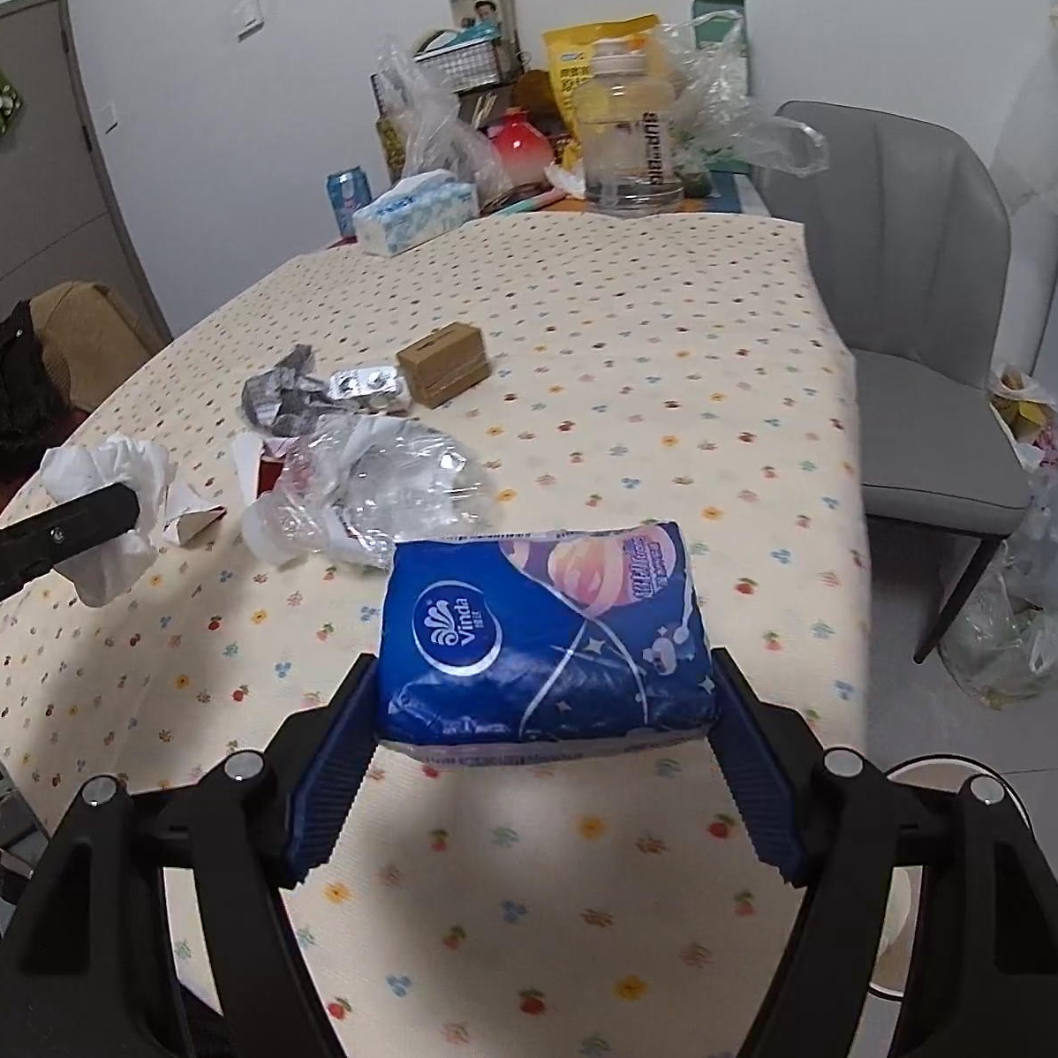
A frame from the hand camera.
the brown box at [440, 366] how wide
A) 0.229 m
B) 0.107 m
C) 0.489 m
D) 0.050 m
D

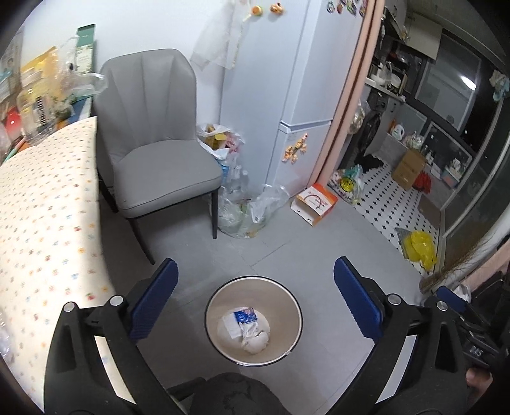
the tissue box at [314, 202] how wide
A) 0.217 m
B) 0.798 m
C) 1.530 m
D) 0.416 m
A

